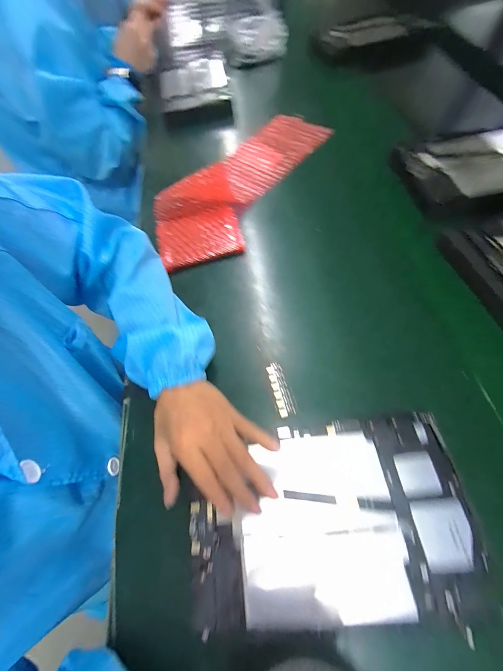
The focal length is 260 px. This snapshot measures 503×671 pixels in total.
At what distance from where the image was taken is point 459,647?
24.6 centimetres

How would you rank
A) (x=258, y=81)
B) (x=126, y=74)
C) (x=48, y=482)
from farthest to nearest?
(x=258, y=81), (x=126, y=74), (x=48, y=482)

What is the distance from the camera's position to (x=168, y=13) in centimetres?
64.3

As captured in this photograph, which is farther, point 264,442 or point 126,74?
point 126,74

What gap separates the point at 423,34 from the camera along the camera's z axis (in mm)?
664

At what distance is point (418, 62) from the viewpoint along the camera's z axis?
63.9 centimetres

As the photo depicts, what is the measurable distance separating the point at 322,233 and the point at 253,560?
22.99 inches

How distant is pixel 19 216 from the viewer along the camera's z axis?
216 millimetres

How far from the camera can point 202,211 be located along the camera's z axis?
417 millimetres

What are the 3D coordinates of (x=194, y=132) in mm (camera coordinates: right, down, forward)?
(-130, -434, 576)

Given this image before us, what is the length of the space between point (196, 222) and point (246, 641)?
1.556ft

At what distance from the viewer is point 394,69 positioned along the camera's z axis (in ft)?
2.12

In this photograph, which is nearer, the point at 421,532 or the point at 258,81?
the point at 421,532

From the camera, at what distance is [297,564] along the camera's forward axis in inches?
8.57

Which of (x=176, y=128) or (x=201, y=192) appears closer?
(x=201, y=192)

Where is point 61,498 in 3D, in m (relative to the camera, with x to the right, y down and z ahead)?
(-0.177, 0.150, 0.219)

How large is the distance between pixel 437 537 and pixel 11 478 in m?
0.34

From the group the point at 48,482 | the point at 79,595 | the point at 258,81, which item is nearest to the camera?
the point at 48,482

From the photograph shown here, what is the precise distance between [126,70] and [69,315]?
2.049ft

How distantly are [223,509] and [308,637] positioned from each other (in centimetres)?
11.0

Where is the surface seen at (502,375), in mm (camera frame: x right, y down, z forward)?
(351, 60, 403)

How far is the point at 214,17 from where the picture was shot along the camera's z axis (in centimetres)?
72.1

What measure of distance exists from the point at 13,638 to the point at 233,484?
0.638 ft
